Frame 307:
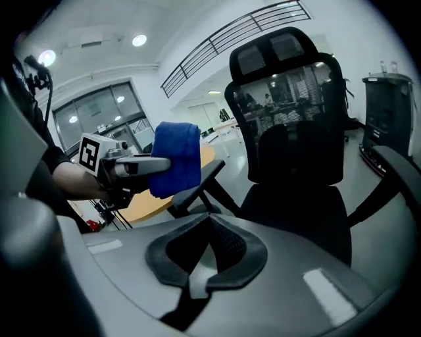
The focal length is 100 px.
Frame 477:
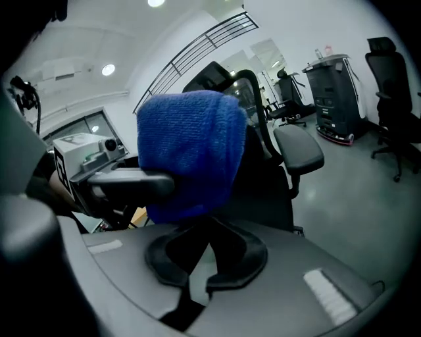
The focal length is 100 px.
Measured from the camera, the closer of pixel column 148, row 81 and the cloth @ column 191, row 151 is the cloth @ column 191, row 151.
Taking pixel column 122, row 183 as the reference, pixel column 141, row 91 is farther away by 3.23 m.
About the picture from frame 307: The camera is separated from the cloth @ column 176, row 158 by 0.17 m.
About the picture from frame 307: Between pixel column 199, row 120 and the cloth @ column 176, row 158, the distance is 6.08 m.
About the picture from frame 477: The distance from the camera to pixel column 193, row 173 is 0.09 m.
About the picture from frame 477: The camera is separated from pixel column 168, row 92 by 3.13 m.
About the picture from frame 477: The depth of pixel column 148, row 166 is 0.10 m.
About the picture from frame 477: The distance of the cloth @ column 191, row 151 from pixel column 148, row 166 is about 0.05 m.
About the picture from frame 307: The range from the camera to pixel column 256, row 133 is 0.43 m.
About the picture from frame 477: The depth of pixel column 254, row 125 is 0.49 m.
